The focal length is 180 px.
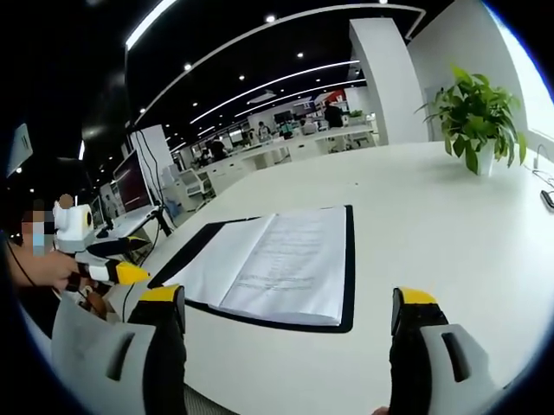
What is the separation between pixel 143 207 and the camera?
571mm

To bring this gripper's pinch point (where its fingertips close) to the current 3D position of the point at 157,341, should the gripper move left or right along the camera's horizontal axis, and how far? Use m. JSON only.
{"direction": "left", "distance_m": 0.054}

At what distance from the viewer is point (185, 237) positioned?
57.2 cm

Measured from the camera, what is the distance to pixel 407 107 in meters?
1.897

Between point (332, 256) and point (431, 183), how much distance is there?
39.0cm

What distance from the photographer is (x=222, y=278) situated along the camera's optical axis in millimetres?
313

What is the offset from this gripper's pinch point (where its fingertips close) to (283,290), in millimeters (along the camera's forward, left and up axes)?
(121, 6, -53)

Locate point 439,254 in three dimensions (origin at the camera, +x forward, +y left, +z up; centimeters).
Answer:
(20.6, -24.5, -6.8)

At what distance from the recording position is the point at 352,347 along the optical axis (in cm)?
15.0

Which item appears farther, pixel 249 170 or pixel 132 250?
pixel 249 170

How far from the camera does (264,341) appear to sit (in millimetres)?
190

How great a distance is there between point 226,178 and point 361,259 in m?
2.746

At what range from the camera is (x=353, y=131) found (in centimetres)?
216.6

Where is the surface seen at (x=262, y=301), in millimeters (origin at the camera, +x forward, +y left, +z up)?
(239, 31, -129)

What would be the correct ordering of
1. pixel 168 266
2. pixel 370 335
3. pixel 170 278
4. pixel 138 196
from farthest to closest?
pixel 138 196 > pixel 168 266 > pixel 170 278 > pixel 370 335

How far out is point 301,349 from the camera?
0.167m

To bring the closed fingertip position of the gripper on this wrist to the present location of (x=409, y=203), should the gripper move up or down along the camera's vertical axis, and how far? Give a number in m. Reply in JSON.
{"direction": "up", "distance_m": 0.080}

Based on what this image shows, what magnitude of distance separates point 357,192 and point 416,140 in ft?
8.618

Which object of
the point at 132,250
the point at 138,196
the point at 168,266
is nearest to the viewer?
the point at 132,250

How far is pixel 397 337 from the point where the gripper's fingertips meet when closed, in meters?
0.083

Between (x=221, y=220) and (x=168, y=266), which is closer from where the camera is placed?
(x=168, y=266)

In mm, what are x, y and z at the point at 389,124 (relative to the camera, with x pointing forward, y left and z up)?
(2128, -1537, 1266)

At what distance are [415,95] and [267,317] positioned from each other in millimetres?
3090

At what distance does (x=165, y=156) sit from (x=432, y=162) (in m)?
5.020

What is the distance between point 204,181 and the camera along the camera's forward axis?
10.333 feet

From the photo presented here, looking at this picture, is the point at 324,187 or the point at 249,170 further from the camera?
the point at 249,170

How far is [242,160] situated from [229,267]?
8.497 ft
